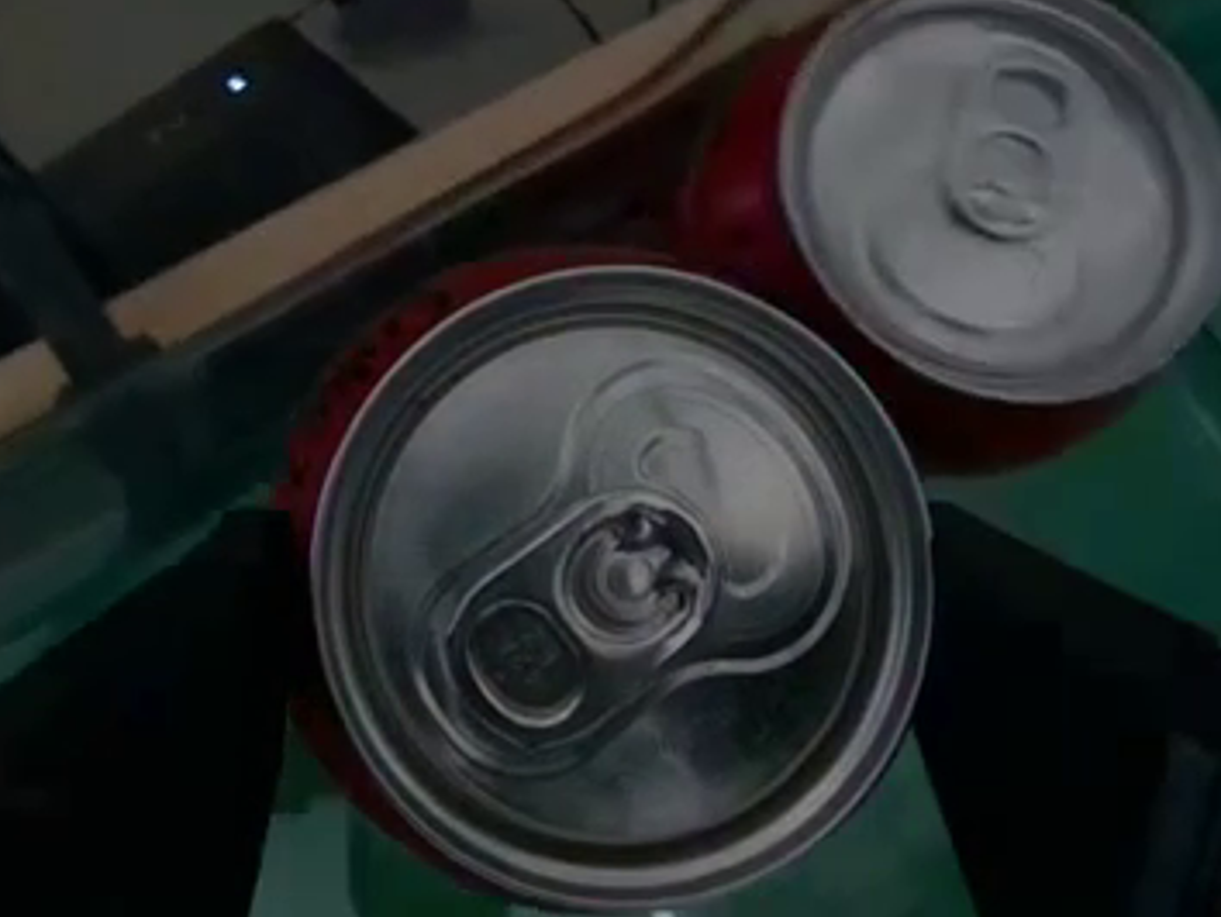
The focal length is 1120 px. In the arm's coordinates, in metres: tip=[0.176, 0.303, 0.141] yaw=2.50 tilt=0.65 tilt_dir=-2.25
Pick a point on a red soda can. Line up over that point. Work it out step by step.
Red soda can: pixel (622, 584)
Going straight down, the gripper lands at: (566, 563)
Offset right in the image ≈ 0.003 m
Offset up in the image ≈ -0.004 m
Image right, in the arm's axes = (cos(yaw), sin(yaw)) = (cos(2.50), sin(2.50)) = (-0.801, 0.598)
Image up, in the arm's axes = (-sin(yaw), cos(yaw)) = (-0.598, -0.801)
Move = offset right * image right + offset up * image up = 0.003 * (-0.801, 0.598) + (-0.004) * (-0.598, -0.801) = (0.000, 0.005) m
Goal = tip + move = (0.176, 0.303) + (0.000, 0.005) = (0.176, 0.308) m
Length of the move = sqrt(0.000^2 + 0.005^2) = 0.005 m
Lined up to begin with (within 0.02 m)? 0.005 < 0.02, so yes
